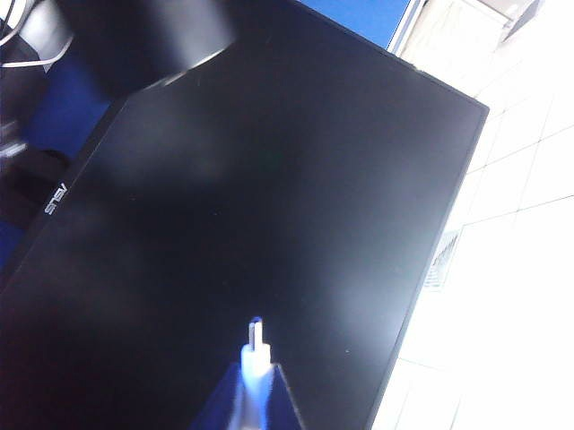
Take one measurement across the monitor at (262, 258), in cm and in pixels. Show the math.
Actual span ≈ 34.4 cm
Endpoints: (72, 187), (408, 312)
Apparent span = sqrt((408 - 72)^2 + (312 - 187)^2) = 358 px
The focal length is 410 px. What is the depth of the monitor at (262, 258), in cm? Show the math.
Distance from the camera = focal length * actual span / apparent span = 410 * 34.4 / 358 = 39.4 cm
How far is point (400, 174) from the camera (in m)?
0.421
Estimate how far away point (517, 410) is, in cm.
186.8
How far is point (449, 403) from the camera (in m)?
2.303
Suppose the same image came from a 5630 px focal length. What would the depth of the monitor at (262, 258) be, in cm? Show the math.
Distance from the camera = focal length * actual span / apparent span = 5630 * 34.4 / 358 = 541.0 cm
